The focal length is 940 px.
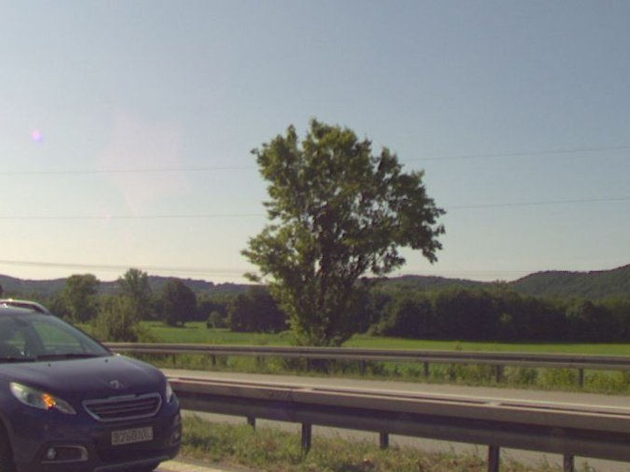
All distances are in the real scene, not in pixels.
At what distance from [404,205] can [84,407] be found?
26.0 metres

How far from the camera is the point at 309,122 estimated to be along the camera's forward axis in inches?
1315

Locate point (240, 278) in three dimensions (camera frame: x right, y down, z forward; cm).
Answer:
(-263, 144, 3290)

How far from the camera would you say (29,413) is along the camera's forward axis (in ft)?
21.9

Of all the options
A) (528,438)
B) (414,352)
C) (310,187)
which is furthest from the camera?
(310,187)

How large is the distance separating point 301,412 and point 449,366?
63.2 feet

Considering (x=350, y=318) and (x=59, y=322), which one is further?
(x=350, y=318)

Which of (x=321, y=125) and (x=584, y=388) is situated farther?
(x=321, y=125)

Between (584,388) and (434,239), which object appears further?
(434,239)

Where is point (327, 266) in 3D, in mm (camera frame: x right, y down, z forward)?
(367, 1003, 32438)

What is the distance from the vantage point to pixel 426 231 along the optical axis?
3168 centimetres

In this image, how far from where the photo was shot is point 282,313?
34.2 m

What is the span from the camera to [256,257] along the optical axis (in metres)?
31.8

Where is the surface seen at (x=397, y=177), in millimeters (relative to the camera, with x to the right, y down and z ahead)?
(2689, -1879, 32525)

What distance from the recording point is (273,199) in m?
33.2

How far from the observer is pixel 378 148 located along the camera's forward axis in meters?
32.9

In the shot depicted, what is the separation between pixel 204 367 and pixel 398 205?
855cm

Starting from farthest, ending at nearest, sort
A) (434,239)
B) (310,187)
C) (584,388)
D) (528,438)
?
(310,187) → (434,239) → (584,388) → (528,438)

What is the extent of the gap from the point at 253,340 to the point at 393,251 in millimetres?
5960

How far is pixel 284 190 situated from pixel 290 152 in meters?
1.35

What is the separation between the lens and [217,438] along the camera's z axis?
9751mm

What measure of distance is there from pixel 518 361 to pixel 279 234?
12.2m

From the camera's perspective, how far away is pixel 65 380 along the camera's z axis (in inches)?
274
